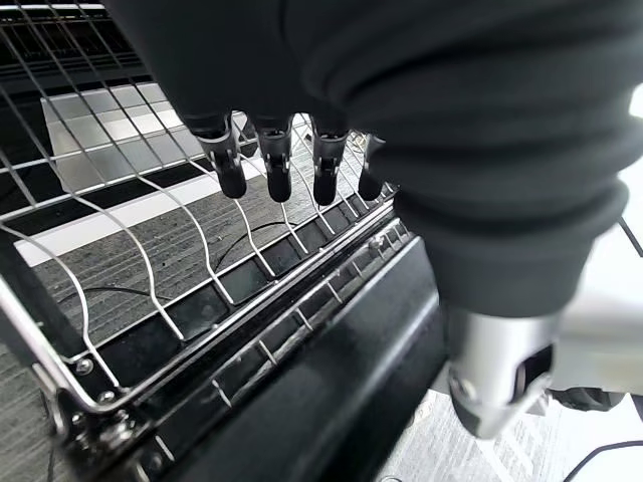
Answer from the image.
Question: How far into the scene is point (488, 275), counting from the camera, in cm?
Answer: 6.8

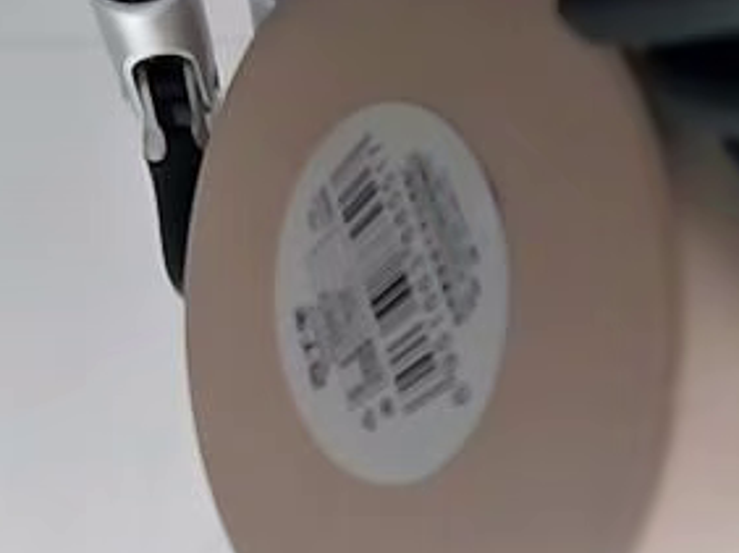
Question: How far into the scene is point (48, 321), counting from the camera, in cm?
Answer: 69.5

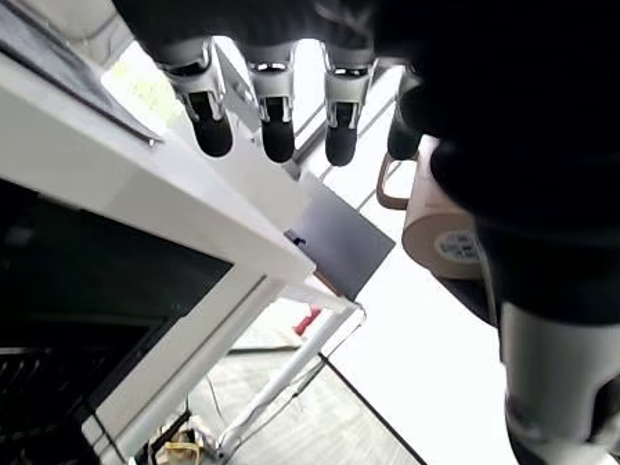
Question: How far into the scene is point (334, 238), counting from the camera, in cm?
Answer: 125.3

